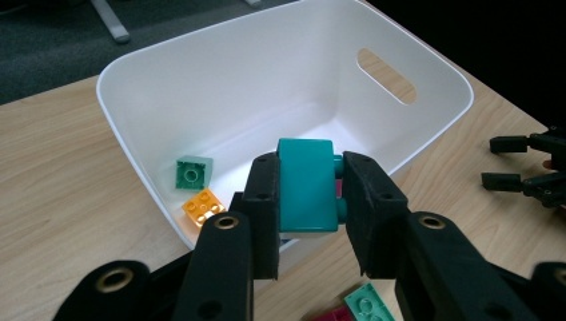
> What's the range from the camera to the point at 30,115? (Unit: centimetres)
34.2 centimetres
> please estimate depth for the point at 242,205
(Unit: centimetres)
7.7 centimetres
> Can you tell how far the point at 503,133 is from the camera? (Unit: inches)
16.9 inches
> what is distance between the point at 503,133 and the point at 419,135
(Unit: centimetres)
23.2 centimetres
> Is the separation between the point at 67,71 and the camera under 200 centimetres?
Yes
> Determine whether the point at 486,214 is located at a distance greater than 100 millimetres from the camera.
Yes
